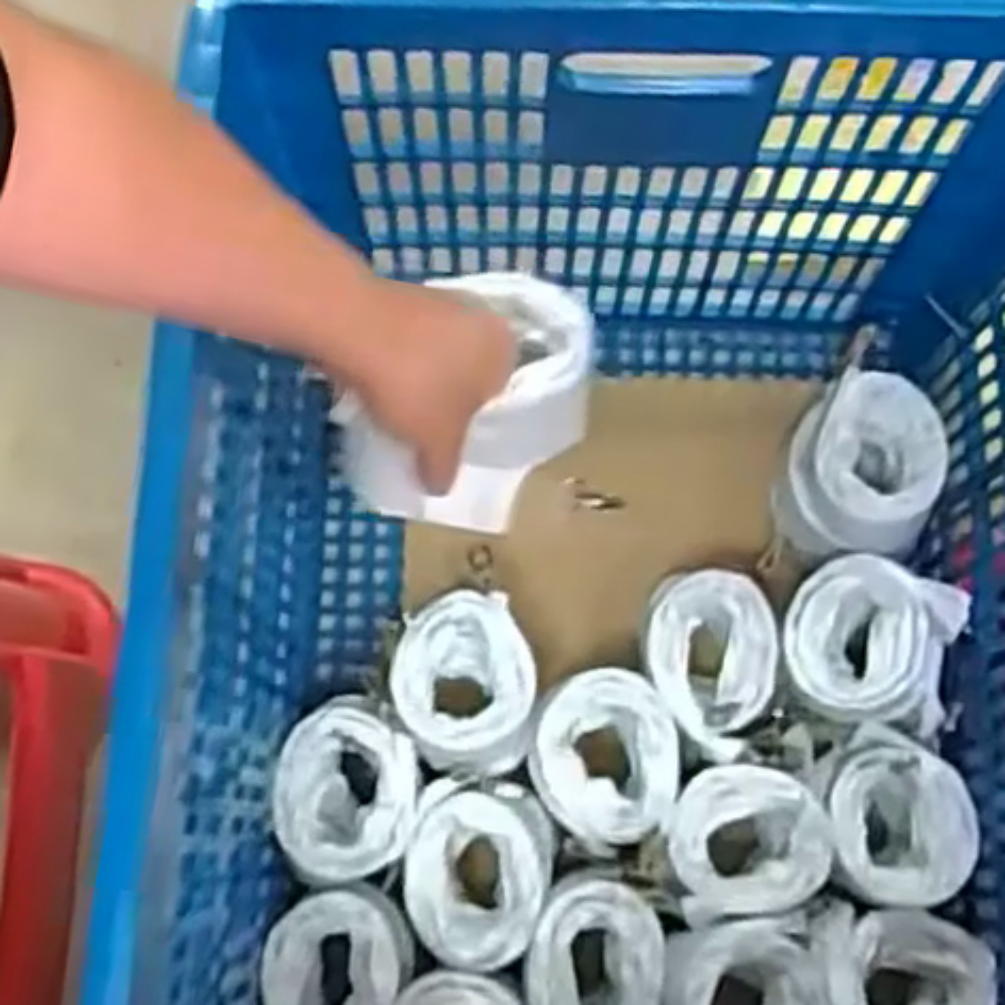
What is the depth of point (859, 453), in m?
0.823
